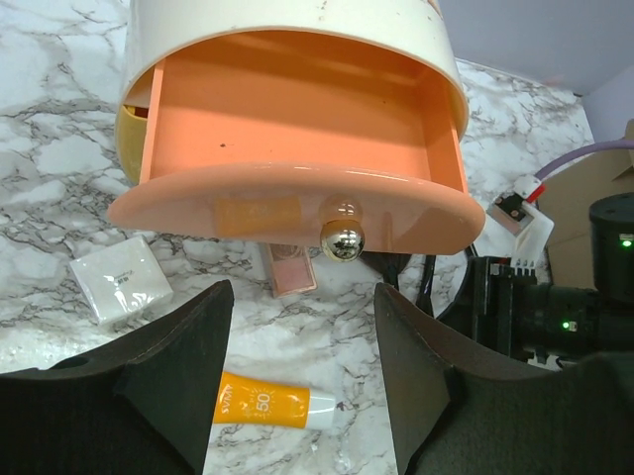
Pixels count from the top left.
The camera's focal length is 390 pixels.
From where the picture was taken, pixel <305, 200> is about 17.2 centimeters away.
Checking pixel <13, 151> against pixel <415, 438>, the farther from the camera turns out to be pixel <13, 151>.
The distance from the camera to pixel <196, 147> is 21.5 centimeters.
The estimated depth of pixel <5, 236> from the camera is 31.6 centimeters.
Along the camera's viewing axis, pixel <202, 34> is 17.4 centimeters out.
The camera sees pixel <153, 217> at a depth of 18.3 centimeters.
